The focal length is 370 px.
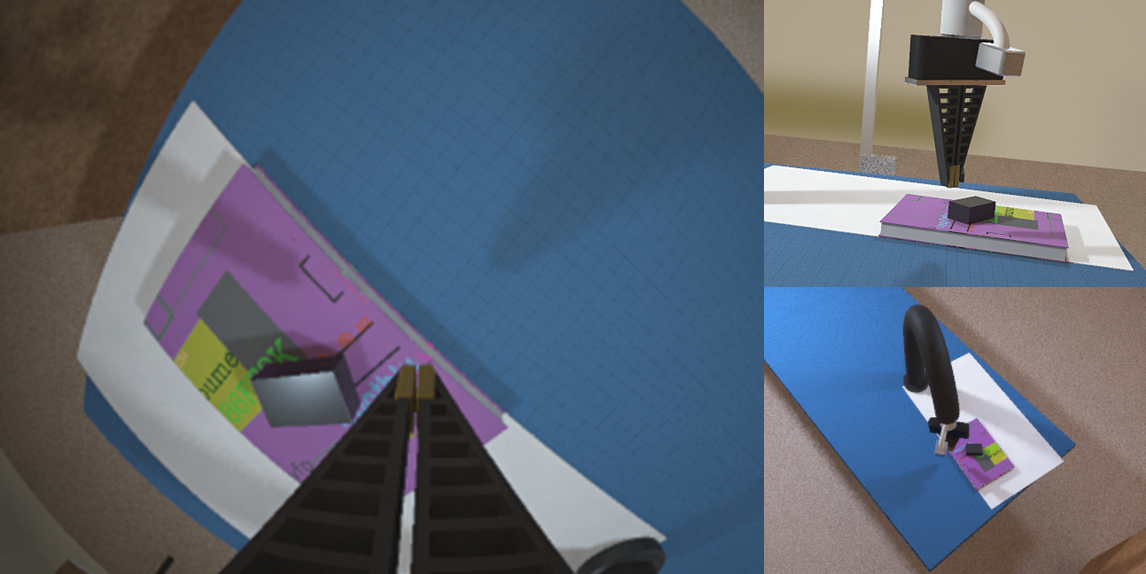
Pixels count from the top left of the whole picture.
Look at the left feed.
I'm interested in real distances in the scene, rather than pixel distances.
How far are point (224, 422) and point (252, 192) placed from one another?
0.17 meters

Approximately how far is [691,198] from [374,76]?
196mm

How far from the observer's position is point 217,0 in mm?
443

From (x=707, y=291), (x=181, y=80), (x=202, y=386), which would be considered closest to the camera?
(x=707, y=291)

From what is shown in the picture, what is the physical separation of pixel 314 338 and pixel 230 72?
0.17 metres

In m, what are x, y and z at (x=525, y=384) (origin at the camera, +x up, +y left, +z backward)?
(-0.059, -0.082, -0.200)

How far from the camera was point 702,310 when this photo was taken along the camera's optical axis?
166mm

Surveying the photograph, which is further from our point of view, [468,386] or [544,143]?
[468,386]

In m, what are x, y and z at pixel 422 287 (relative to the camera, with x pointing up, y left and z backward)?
(0.000, -0.021, -0.197)

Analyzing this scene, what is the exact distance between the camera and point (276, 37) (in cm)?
17.8

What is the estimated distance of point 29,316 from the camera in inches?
51.38

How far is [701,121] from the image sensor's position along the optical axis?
0.456 ft

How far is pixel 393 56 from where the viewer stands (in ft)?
0.55

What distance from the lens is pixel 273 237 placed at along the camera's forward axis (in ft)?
0.62

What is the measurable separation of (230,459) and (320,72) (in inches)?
11.24

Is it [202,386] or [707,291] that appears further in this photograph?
[202,386]

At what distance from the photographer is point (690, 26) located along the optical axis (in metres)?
0.12
